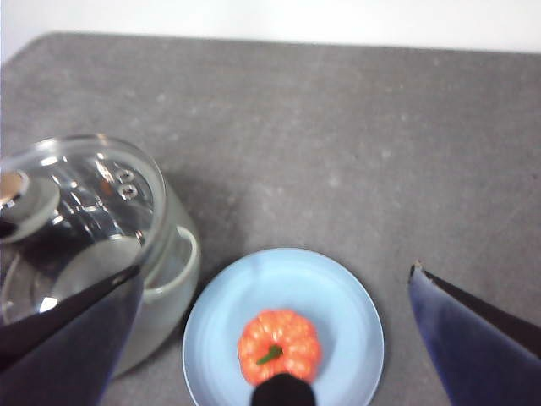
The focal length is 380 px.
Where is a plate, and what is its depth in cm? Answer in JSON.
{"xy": [338, 313], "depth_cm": 40.8}
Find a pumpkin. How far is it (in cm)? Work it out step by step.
Position in the image: (279, 342)
Opposite edges: (237, 349), (318, 343)
Apparent span = √((318 − 237)² + (349 − 343)²) = 81 px
Actual span ≈ 7.4 cm
Distance from the camera = focal length × actual span / apparent span = 380 × 7.4 / 81 = 34.7 cm
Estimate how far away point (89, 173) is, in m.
0.433
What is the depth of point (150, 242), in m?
0.331
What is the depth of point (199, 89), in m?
0.687
